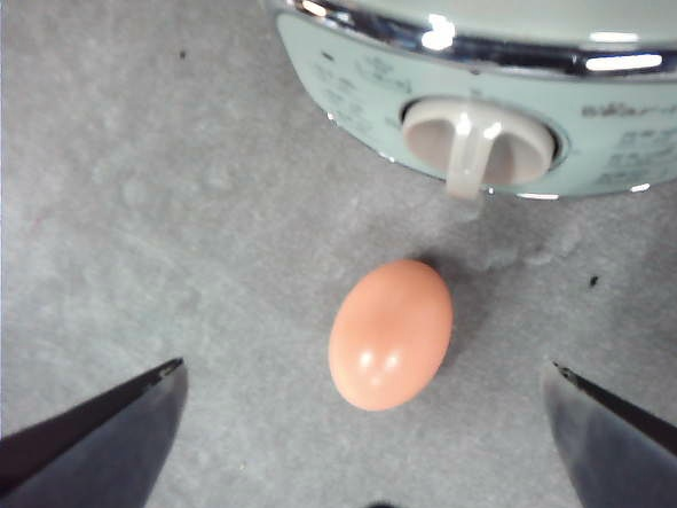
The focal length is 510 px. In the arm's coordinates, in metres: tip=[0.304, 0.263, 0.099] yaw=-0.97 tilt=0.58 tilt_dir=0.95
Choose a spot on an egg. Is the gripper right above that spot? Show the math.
Egg: pixel (391, 336)
Where the gripper would land: (403, 371)
Offset right in the picture: about -0.004 m
Offset up in the picture: about 0.012 m
Picture right, in the arm's axes = (cos(yaw), sin(yaw)) = (cos(-0.97), sin(-0.97)) = (0.565, -0.825)
Picture up, in the arm's axes = (-sin(yaw), cos(yaw)) = (0.825, 0.565)
Move = offset right * picture right + offset up * picture up = -0.004 * (0.565, -0.825) + 0.012 * (0.825, 0.565) = (0.008, 0.010) m
Goal = tip + move = (0.304, 0.263) + (0.008, 0.010) = (0.312, 0.273) m
Distance to move = sqrt(0.008^2 + 0.010^2) = 0.013 m
Lined up (within 0.02 m)? 0.013 < 0.02, so yes
